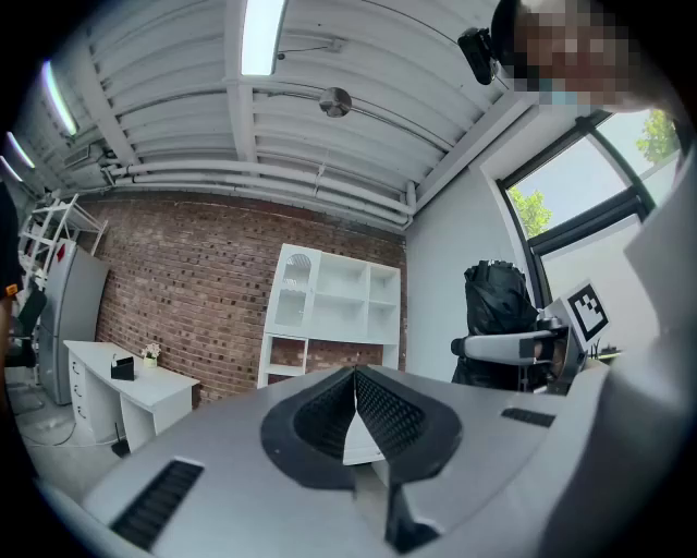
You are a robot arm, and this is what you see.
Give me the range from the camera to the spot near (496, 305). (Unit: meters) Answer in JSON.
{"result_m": 0.15}
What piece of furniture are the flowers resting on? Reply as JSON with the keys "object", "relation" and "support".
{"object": "flowers", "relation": "on", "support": "white desk"}
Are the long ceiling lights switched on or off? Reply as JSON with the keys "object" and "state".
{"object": "ceiling lights", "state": "on"}
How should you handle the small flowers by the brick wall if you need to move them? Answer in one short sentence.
Hold them gently by their container and keep it upright so the blooms aren't crushed.
